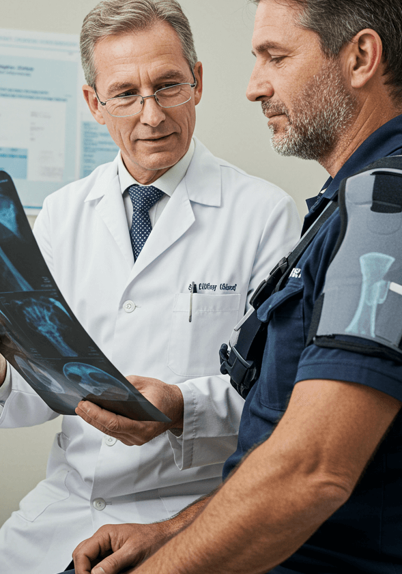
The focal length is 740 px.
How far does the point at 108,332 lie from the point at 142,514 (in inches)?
14.8

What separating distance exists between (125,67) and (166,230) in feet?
1.22

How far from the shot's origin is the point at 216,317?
1.56m

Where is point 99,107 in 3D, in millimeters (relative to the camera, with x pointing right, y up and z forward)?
(-236, 419, 1689)

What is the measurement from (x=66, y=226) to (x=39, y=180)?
1.93ft

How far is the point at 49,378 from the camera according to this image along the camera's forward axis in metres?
1.12

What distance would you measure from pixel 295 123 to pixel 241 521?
601 mm

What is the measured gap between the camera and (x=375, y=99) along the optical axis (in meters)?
1.09

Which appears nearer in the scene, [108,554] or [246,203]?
[108,554]

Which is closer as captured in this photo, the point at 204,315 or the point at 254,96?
the point at 254,96

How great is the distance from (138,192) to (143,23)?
14.8 inches

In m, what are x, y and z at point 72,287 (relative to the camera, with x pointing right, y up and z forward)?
(-0.29, 0.00, 1.66)

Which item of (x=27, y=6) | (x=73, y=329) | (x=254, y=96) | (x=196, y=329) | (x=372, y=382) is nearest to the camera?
(x=372, y=382)

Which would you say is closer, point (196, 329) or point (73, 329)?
point (73, 329)

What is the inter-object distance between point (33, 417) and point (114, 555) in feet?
1.60

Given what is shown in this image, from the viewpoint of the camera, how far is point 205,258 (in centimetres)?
161

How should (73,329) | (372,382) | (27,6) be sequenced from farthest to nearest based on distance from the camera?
(27,6) > (73,329) > (372,382)

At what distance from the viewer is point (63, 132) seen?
2.24 meters

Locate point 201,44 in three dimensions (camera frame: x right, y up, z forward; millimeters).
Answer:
(0, 798, 2368)

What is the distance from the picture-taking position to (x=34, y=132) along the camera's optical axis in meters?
2.22

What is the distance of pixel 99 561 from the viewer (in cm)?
127

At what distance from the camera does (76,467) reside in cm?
156

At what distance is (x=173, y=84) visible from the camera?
1.62 metres
